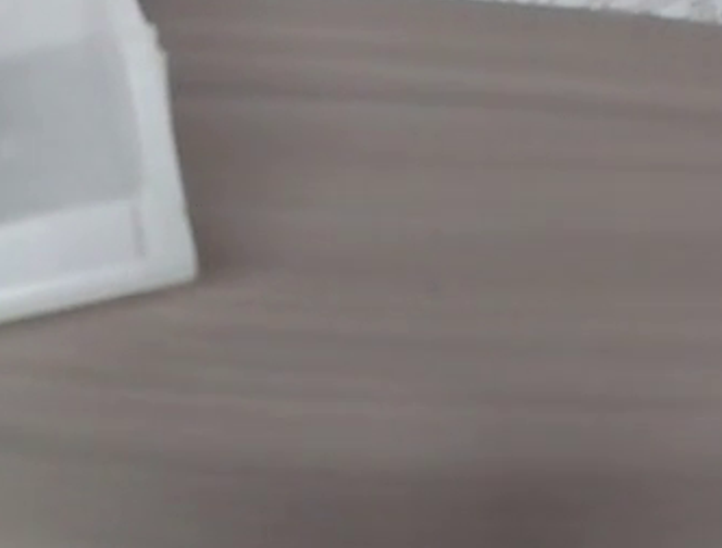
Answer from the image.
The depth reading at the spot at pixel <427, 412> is 28cm.
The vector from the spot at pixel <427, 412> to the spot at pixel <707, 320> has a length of 11cm.
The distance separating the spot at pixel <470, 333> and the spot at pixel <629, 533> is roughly 9cm.
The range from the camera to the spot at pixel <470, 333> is 30cm.
